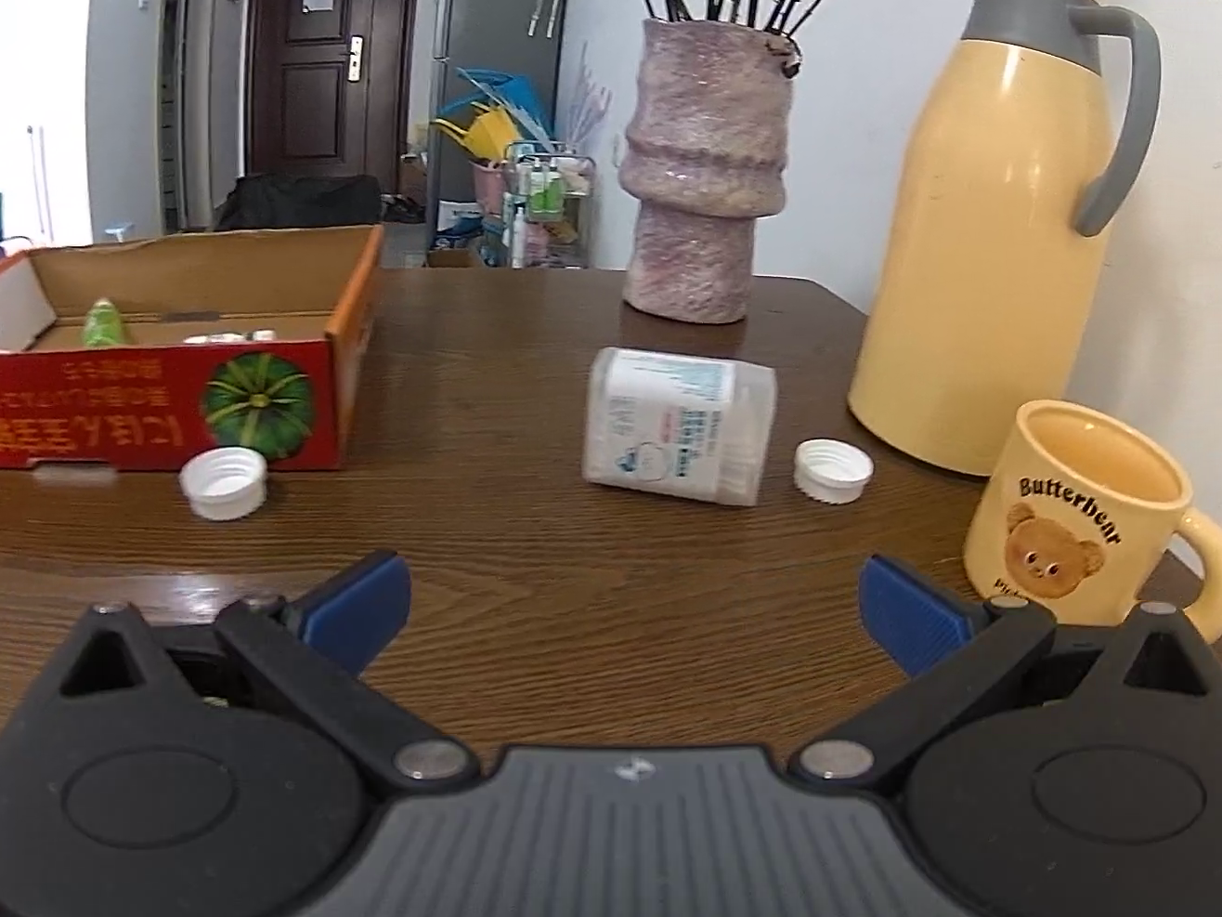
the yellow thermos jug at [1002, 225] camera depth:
32.7 centimetres
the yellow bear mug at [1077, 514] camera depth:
23.6 centimetres
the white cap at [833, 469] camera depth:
34.5 centimetres
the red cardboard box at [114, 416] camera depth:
26.9 centimetres
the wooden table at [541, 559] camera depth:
28.4 centimetres
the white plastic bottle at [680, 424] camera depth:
31.0 centimetres
